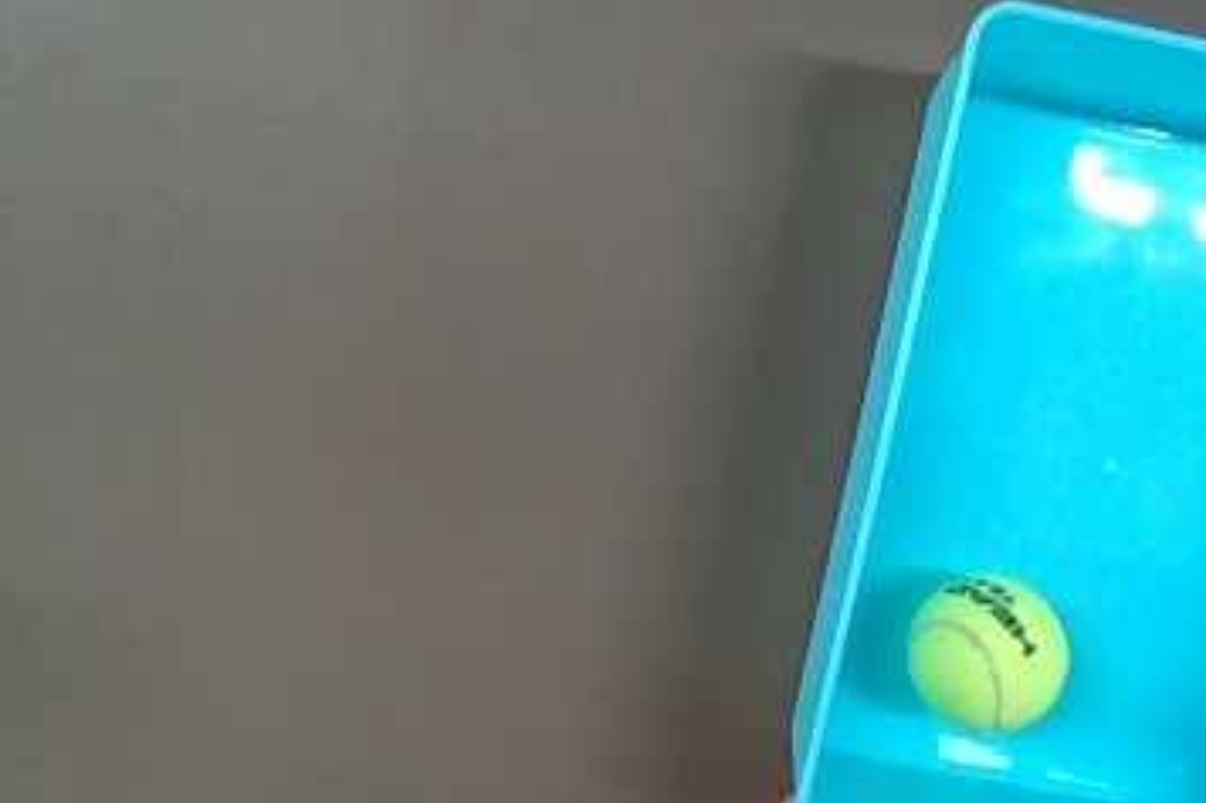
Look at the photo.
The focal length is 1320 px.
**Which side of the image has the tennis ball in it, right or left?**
right

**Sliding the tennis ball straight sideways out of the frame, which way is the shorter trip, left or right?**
right

